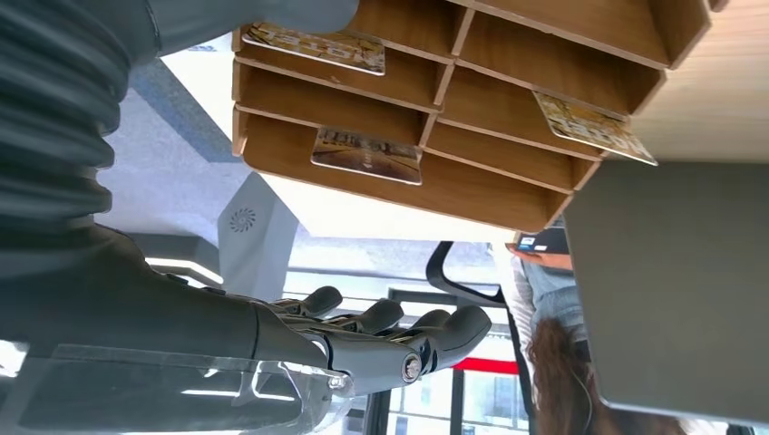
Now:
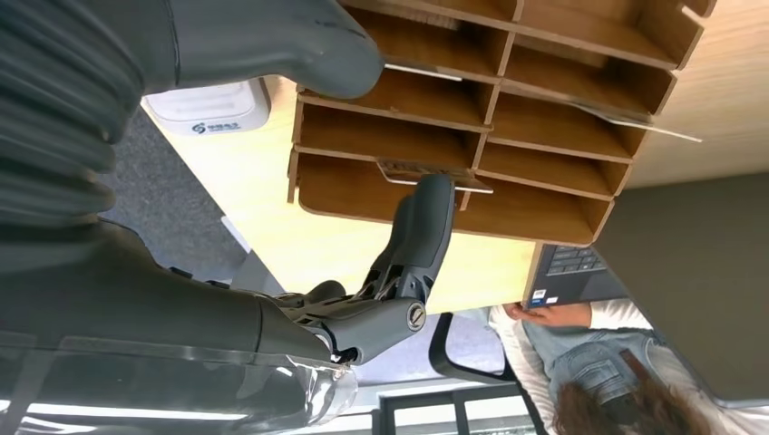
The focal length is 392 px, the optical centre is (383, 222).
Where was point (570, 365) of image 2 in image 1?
[556, 302]
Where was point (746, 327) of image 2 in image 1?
[668, 337]
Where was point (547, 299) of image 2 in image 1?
[535, 246]
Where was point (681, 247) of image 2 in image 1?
[653, 239]
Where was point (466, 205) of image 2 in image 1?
[416, 177]
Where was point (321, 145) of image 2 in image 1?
[262, 106]
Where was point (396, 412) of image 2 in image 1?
[403, 304]
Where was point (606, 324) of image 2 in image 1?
hidden
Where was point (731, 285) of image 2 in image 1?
[680, 290]
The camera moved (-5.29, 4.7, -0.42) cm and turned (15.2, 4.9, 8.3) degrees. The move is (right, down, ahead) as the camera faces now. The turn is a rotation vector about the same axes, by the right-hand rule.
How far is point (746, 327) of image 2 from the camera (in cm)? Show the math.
In image 1: (668, 337)
Lens distortion: small
Without the rotation = (668, 337) rotated by (-15.2, -4.9, -8.3) degrees = (667, 406)
Shift in x = 667 - 746 = -79 px
Pixels from centre = 667 - 383 = 284 px
Depth = (focal length × move right - pixels from centre × move ahead) / shift = (392 × (-5.29) - 284 × (-0.42)) / (-79) = (-2073.68 - (-119.28)) / (-79) = -1954.4 / (-79) = 24.7 cm
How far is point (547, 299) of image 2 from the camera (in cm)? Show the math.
In image 1: (535, 246)
Lens distortion: small
Without the rotation = (535, 246) rotated by (-15.2, -4.9, -8.3) degrees = (513, 331)
Shift in x = 513 - 547 = -34 px
Pixels from centre = 513 - 383 = 130 px
Depth = (focal length × move right - pixels from centre × move ahead) / shift = (392 × (-5.29) - 130 × (-0.42)) / (-34) = (-2073.68 - (-54.6)) / (-34) = -2019.08 / (-34) = 59.4 cm
